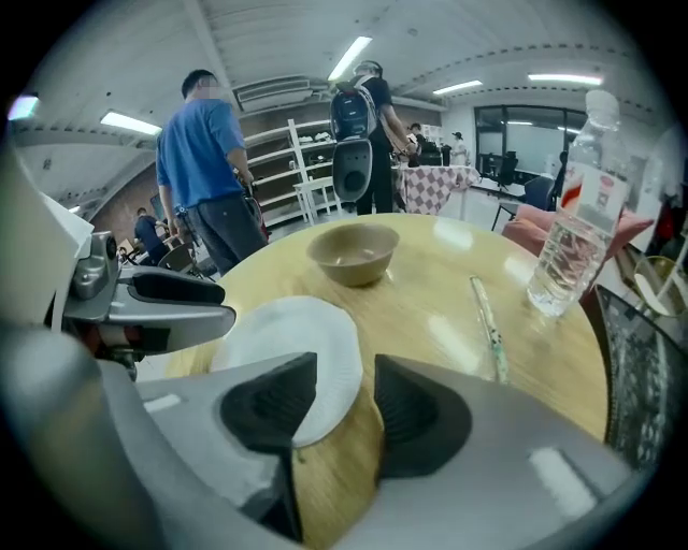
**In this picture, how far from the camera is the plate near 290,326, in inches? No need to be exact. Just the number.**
7

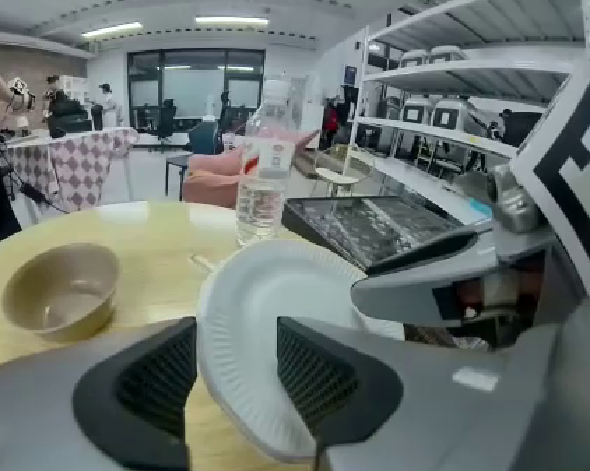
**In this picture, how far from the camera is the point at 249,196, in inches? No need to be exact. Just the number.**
11

